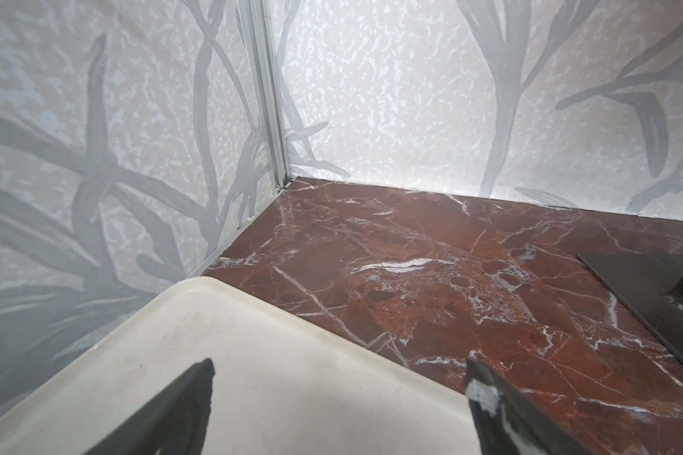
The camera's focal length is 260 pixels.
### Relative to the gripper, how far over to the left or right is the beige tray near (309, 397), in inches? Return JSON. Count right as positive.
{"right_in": -0.8}

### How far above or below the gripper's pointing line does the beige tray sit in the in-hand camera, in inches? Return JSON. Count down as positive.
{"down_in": 4.0}

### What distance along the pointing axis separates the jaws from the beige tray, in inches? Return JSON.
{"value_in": 2.2}

